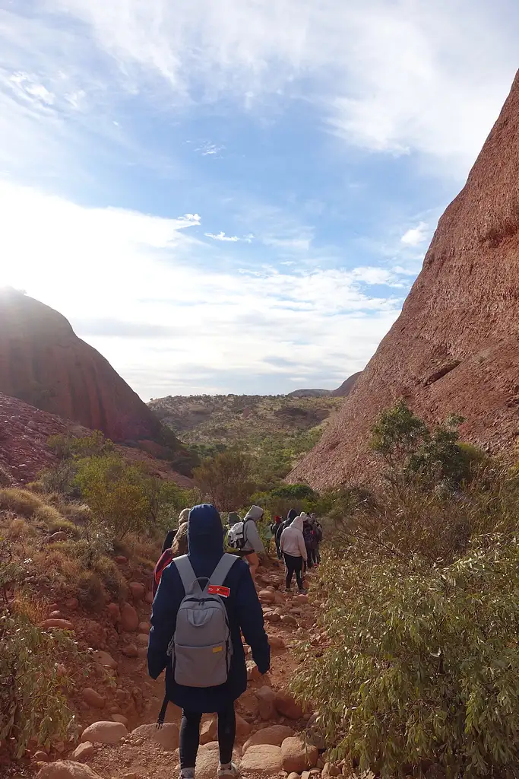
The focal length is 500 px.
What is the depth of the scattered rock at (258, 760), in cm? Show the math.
Opposite edges: (239, 763), (282, 762)
Real span ~ 31.1 cm
Span in pixels = sqrt((282 - 239)**2 + (763 - 762)**2) = 43 px
Distance = focal length * real span / span in pixels = 500 * 31.1 / 43 = 361.6 cm
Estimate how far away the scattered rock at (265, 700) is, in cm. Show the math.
Opposite edges: (264, 685), (268, 721)
Real span ~ 33.7 cm
Span in pixels = sqrt((268 - 264)**2 + (721 - 685)**2) = 36 px
Distance = focal length * real span / span in pixels = 500 * 33.7 / 36 = 468.1 cm
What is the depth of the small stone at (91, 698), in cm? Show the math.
Opposite edges: (82, 690), (104, 707)
Real span ~ 25.5 cm
Span in pixels = sqrt((104 - 82)**2 + (707 - 690)**2) = 28 px
Distance = focal length * real span / span in pixels = 500 * 25.5 / 28 = 455.4 cm
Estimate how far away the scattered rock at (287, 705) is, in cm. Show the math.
Opposite edges: (276, 692), (297, 720)
Real span ~ 31.6 cm
Span in pixels = sqrt((297 - 276)**2 + (720 - 692)**2) = 35 px
Distance = focal length * real span / span in pixels = 500 * 31.6 / 35 = 451.4 cm
